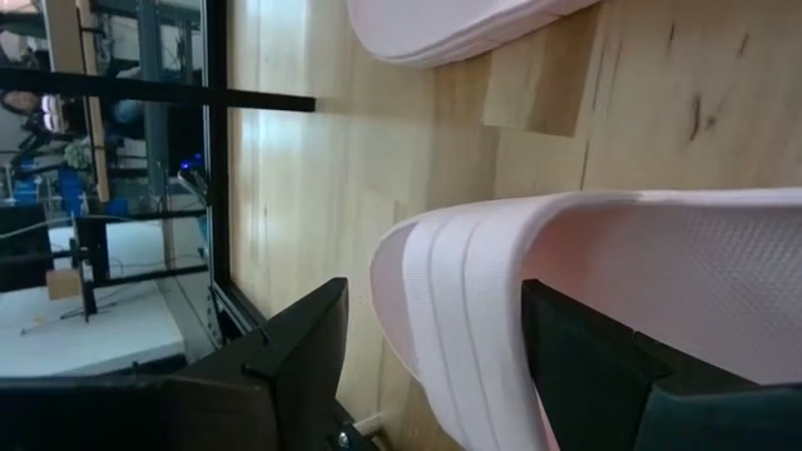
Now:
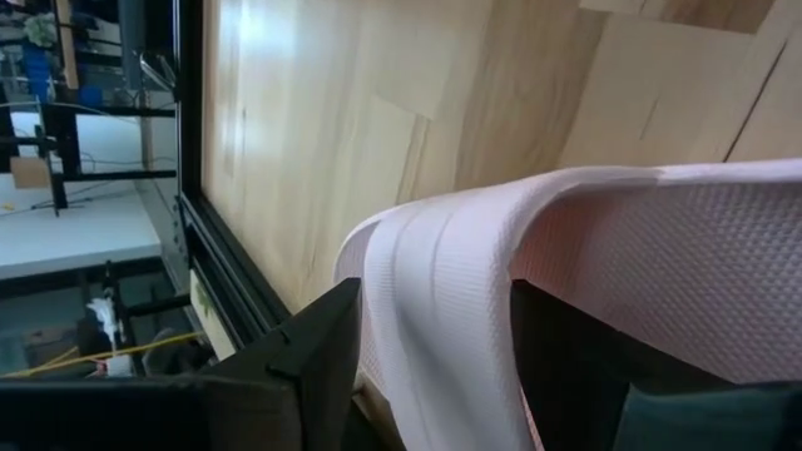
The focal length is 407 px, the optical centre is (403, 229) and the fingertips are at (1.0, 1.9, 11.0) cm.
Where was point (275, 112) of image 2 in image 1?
[290, 205]
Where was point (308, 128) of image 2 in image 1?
[317, 216]
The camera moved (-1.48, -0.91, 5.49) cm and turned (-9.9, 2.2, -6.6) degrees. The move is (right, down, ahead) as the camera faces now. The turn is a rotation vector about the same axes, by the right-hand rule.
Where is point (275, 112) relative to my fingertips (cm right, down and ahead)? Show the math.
Match in image 1: (290, 205)
Lens distortion: small
Without the rotation = (290, 205) rotated by (9.9, -2.2, 6.6) degrees = (277, 118)
Shift in y = 118 - 112 = 6 px, too small to triangulate
Depth ≈ 26.9 cm
Right of the camera ≈ -8.6 cm
Down from the camera ≈ -7.8 cm
Offset = (right, down, depth) - fingertips = (-8.6, -7.8, 26.9) - (1.0, 1.9, 11.0) = (-9.6, -9.7, 15.9) cm
Between the fingers? no
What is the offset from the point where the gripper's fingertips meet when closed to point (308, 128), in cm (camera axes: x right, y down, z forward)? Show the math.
Match in image 1: (317, 216)
Lens distortion: small
Without the rotation = (317, 216) rotated by (9.9, -2.2, 6.6) degrees = (305, 133)
Shift in y = 133 - 128 = 5 px, too small to triangulate
Depth ≈ 23.8 cm
Right of the camera = (x - centre x) * depth / focal length = (308 - 403) * 23.8 / 407 = -5.6 cm
Down from the camera = (y - centre y) * depth / focal length = (128 - 229) * 23.8 / 407 = -5.9 cm
Offset = (right, down, depth) - fingertips = (-5.6, -5.9, 23.8) - (1.0, 1.9, 11.0) = (-6.6, -7.8, 12.8) cm
Between the fingers? no
